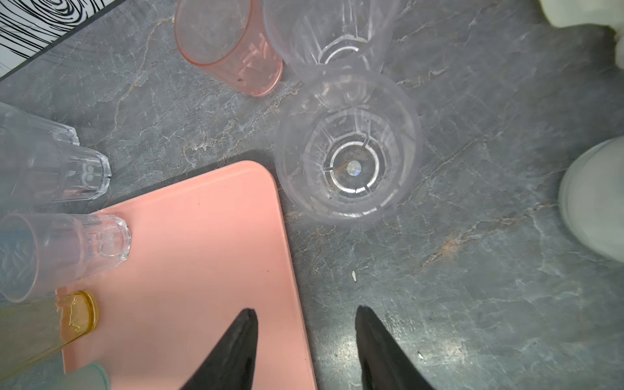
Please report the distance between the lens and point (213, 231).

10.0 inches

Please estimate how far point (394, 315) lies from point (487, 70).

8.3 inches

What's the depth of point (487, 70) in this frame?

7.0 inches

